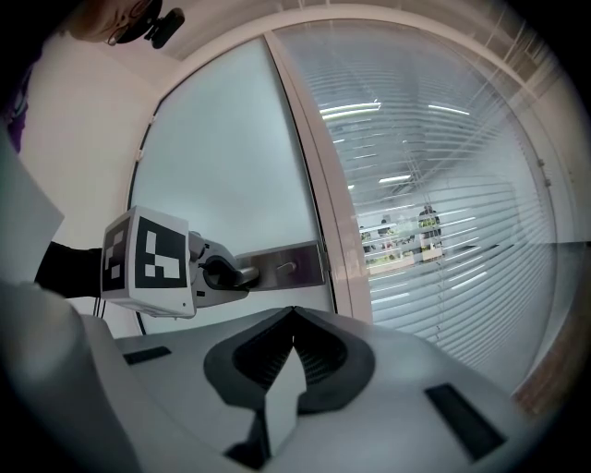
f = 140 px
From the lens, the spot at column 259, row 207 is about 27.5 cm away.
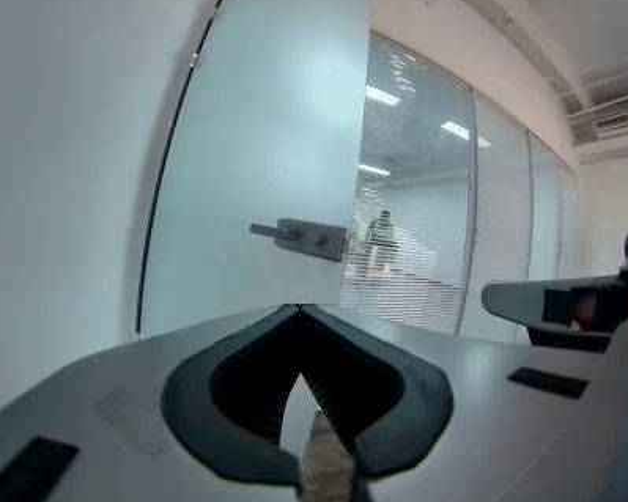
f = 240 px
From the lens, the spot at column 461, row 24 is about 140.9 cm away.
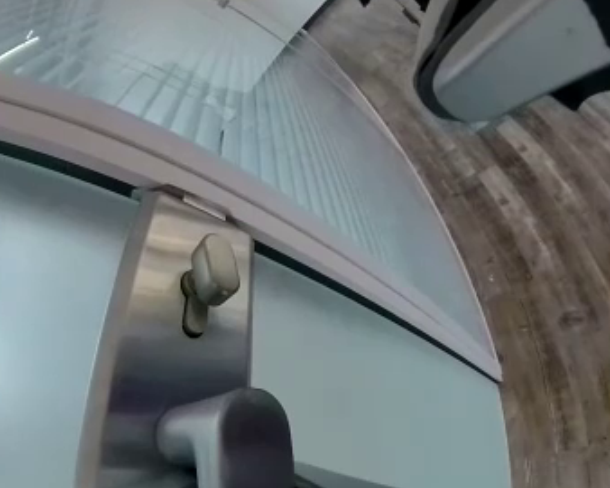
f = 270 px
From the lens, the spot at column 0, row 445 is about 4.2 cm away.
